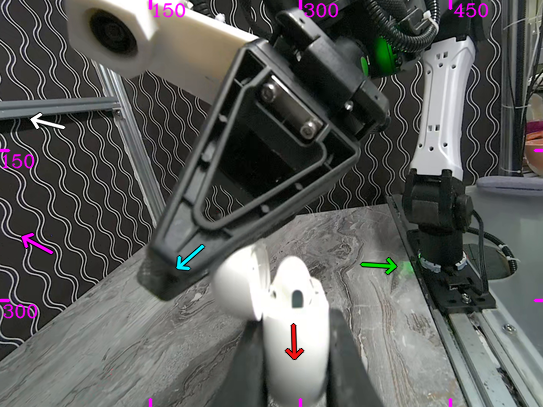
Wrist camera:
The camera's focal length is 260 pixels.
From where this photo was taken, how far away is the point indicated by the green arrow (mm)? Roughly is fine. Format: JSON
{"answer_mm": 441}
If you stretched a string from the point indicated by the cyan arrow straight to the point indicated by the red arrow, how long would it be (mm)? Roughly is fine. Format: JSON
{"answer_mm": 40}
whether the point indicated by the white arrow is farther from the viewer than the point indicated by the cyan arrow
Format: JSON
{"answer": true}
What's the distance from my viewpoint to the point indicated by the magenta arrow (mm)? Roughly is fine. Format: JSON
{"answer_mm": 597}
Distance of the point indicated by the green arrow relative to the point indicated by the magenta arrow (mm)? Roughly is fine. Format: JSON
{"answer_mm": 742}
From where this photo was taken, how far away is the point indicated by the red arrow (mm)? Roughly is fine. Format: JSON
{"answer_mm": 72}
